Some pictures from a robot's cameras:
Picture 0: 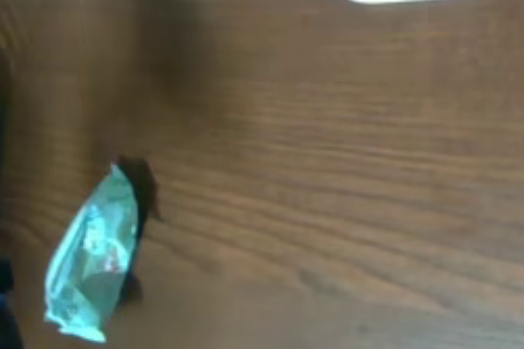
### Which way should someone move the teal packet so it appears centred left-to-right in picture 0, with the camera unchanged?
right

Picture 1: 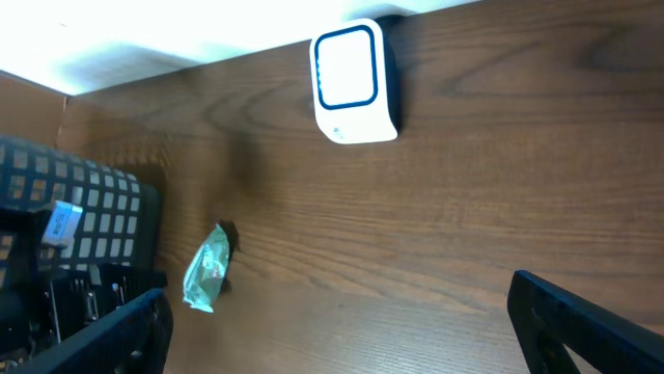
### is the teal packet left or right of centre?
left

